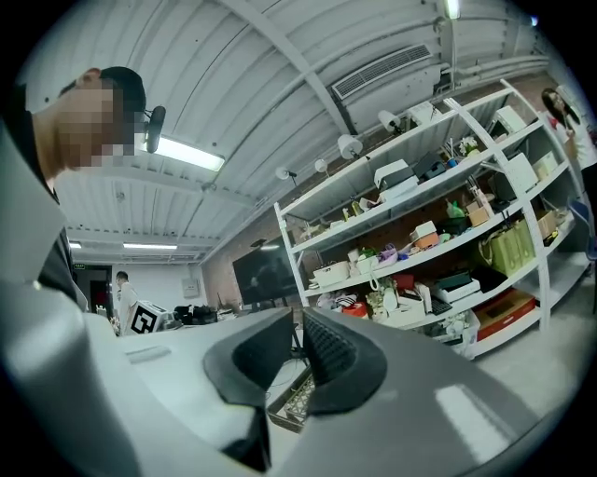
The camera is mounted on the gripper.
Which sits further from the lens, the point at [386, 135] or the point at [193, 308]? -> That would be the point at [193, 308].
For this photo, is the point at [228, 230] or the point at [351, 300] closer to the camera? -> The point at [351, 300] is nearer the lens.
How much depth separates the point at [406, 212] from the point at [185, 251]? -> 2.24 m.
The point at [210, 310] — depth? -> Roughly 2.14 m from the viewpoint.
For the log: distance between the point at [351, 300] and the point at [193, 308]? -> I'd say 2.48 m.
